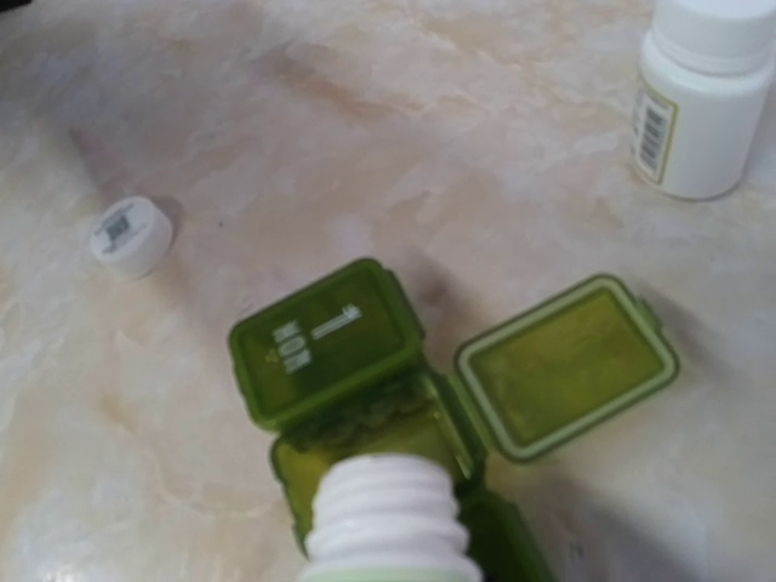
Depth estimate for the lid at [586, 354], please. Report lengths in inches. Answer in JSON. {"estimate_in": 4.8}
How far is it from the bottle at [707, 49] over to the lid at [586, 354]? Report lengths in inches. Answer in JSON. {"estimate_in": 2.9}
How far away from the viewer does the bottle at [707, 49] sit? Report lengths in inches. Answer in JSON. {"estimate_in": 4.8}
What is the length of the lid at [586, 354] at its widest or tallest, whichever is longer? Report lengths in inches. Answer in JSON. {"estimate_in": 1.6}
